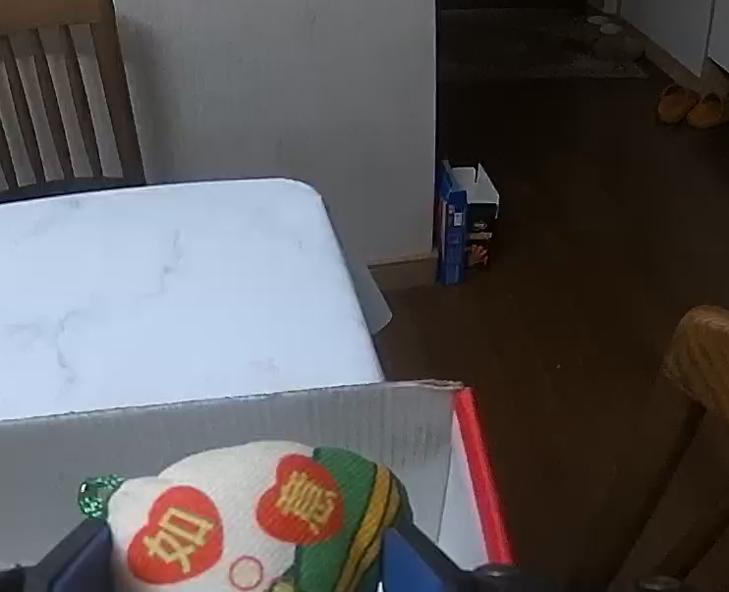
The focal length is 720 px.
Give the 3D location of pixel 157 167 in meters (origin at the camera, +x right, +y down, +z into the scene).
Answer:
(-0.380, -0.245, 1.316)

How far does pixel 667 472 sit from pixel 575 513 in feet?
2.469

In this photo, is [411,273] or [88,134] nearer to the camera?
[88,134]

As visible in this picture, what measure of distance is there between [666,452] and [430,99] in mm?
987

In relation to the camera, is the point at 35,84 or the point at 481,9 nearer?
the point at 35,84

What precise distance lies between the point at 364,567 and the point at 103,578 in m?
0.050

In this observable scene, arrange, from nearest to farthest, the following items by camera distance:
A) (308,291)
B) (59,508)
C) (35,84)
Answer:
(59,508)
(308,291)
(35,84)

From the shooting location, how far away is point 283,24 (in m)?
1.192

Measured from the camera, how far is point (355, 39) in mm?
1235

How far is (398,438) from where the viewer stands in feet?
0.885

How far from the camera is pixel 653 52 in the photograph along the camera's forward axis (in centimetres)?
256.1

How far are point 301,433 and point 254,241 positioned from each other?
0.261 meters

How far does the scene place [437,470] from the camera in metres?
0.285

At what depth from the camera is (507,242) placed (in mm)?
1747

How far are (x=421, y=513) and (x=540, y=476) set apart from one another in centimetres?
101.5

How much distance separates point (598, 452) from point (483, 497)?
1159 millimetres

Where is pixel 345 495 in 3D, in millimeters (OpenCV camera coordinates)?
(-3, 39, 139)

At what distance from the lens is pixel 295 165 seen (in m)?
1.375

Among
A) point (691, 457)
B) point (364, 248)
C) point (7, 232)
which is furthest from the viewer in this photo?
point (364, 248)

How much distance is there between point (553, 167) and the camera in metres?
2.017

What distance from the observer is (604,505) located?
56.3 cm

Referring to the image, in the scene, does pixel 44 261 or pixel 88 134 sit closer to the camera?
pixel 44 261

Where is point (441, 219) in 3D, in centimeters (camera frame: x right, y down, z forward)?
(16.6, -16.4, 156.0)
